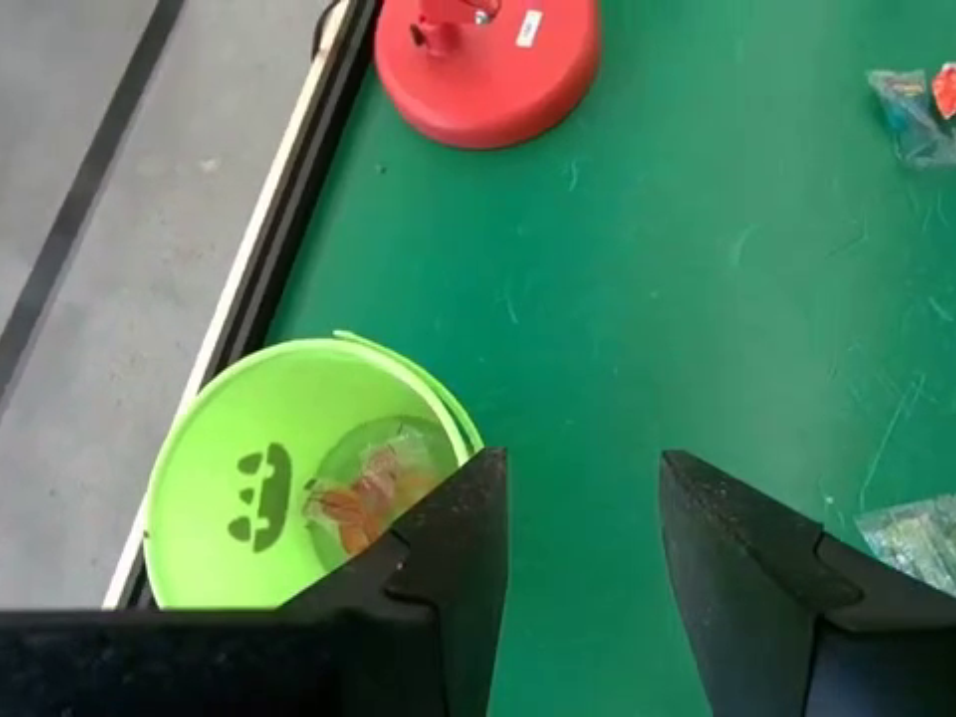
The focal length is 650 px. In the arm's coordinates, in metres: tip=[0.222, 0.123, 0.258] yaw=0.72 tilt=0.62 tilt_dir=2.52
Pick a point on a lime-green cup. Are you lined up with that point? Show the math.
Lime-green cup: at (315, 387)
Going straight down, the gripper lands at: (624, 515)
Offset right in the picture ≈ -0.149 m
Offset up in the picture ≈ 0.062 m
Picture right, in the arm's axes = (cos(yaw), sin(yaw)) = (cos(0.72), sin(0.72)) = (0.752, 0.659)
Picture up, in the arm's axes = (-sin(yaw), cos(yaw)) = (-0.659, 0.752)
Move = offset right * picture right + offset up * picture up = -0.149 * (0.752, 0.659) + 0.062 * (-0.659, 0.752) = (-0.153, -0.052) m
Target = tip + move = (0.222, 0.123) + (-0.153, -0.052) = (0.069, 0.071) m
Length of the move = sqrt((-0.153)^2 + (-0.052)^2) = 0.162 m
Lined up (within 0.02 m)? 0.162 >= 0.02, so no
